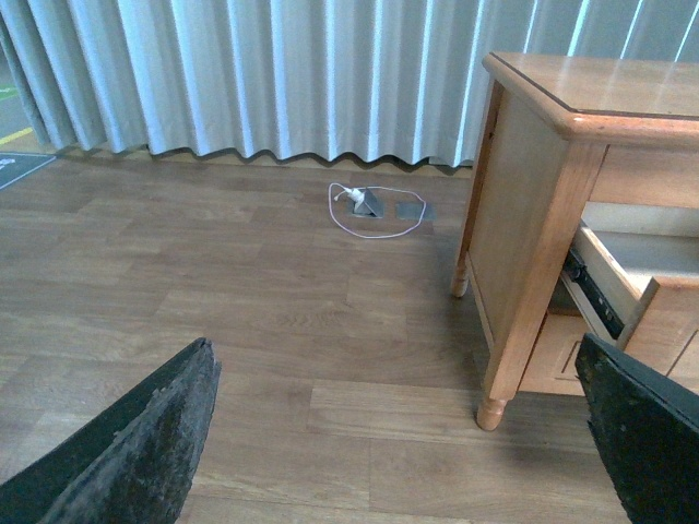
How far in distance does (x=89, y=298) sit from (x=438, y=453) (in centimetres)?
81.7

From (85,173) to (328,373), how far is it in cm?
130.4

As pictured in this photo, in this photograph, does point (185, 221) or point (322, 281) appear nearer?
point (322, 281)

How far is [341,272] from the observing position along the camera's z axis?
43.09 inches

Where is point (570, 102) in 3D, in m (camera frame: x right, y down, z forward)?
(0.221, -0.166, 0.431)

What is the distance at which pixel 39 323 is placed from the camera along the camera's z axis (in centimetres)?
90.5

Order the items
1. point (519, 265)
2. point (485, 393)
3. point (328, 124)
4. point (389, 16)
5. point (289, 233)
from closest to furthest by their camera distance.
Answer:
1. point (519, 265)
2. point (485, 393)
3. point (289, 233)
4. point (389, 16)
5. point (328, 124)

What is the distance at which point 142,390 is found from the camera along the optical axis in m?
0.08

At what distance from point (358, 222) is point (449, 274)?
0.35 meters

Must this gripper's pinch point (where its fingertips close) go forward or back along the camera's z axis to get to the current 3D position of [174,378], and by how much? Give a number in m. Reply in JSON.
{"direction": "back", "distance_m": 0.021}

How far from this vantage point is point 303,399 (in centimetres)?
76.4

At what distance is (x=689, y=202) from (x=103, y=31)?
169.6 cm

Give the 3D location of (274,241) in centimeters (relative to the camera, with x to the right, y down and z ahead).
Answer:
(-20.6, -7.2, 120.5)

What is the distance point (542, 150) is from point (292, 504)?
1.862 feet

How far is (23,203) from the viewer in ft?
4.42

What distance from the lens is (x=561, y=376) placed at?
0.61m

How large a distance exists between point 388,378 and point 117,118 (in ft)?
4.75

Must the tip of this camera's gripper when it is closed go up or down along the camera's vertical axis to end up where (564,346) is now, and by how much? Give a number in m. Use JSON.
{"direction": "down", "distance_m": 0.086}

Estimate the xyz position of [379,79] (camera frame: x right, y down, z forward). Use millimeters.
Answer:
(106, -660, 1517)

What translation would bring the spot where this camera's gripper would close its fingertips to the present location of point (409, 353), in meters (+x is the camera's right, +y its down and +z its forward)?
(0.109, 0.151, 0.766)

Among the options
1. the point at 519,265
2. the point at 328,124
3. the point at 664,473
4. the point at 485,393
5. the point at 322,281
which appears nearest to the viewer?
the point at 664,473

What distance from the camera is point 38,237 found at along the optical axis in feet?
3.88

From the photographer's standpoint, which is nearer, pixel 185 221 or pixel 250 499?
pixel 250 499

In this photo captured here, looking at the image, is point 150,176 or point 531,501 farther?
point 150,176

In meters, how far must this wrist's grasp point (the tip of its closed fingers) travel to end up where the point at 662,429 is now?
0.05

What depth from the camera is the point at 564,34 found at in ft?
4.57

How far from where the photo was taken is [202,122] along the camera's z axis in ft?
5.28
